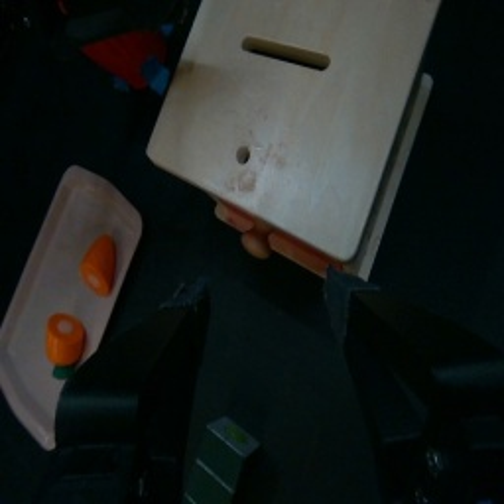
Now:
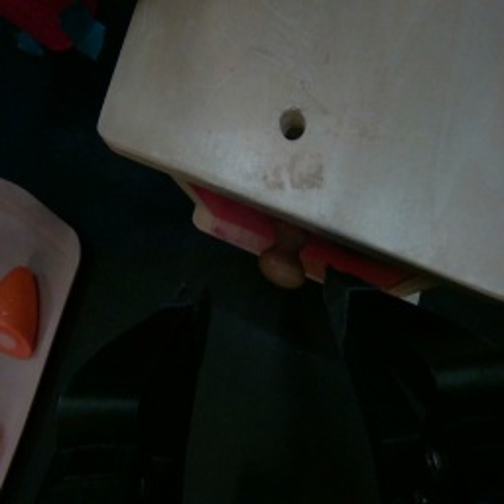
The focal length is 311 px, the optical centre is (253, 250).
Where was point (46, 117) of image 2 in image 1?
[128, 135]
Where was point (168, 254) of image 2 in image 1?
[196, 234]
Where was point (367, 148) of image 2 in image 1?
[279, 170]
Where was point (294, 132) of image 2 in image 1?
[243, 159]
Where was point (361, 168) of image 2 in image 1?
[275, 181]
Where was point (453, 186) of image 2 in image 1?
[322, 194]
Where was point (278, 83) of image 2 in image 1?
[238, 132]
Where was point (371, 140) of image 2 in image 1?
[282, 166]
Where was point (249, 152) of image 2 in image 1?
[219, 169]
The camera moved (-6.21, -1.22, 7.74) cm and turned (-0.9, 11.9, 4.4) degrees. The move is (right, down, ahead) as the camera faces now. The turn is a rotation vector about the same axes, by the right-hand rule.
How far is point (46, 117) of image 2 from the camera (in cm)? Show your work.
Match in image 1: (128, 135)
Lens distortion: small, but non-square pixels can throw off triangulation
Depth by eye ≈ 26.2 cm
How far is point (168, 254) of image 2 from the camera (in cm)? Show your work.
Match in image 1: (196, 234)
Lens distortion: small
Without the rotation = (196, 234) rotated by (0.9, -11.9, -4.4) degrees = (124, 235)
Shift in x = 124 − 168 = -44 px
Pixels from centre = 124 − 253 = -129 px
Depth = (focal length × move right − pixels from centre × move ahead) ÷ shift = (311 × (-6.21) − (-129) × 7.74) ÷ (-44) = (-1931.31 − (-998.46)) ÷ (-44) = -932.85 ÷ (-44) = 21.2 cm
